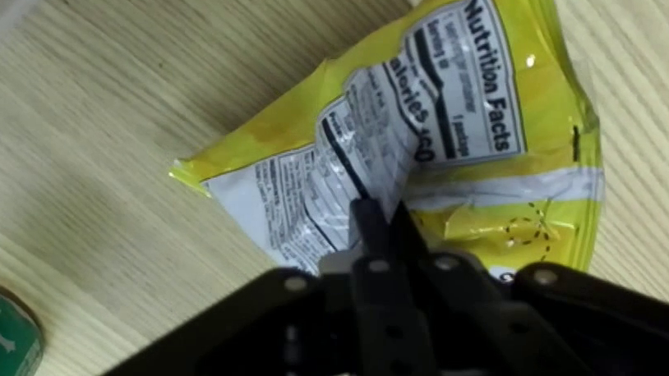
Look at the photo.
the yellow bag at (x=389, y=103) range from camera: 157mm
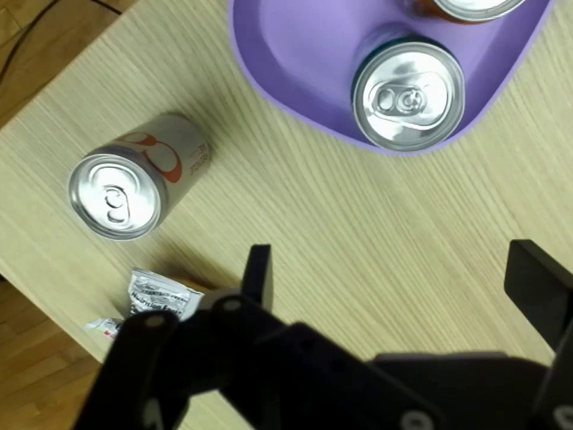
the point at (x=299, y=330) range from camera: 98mm
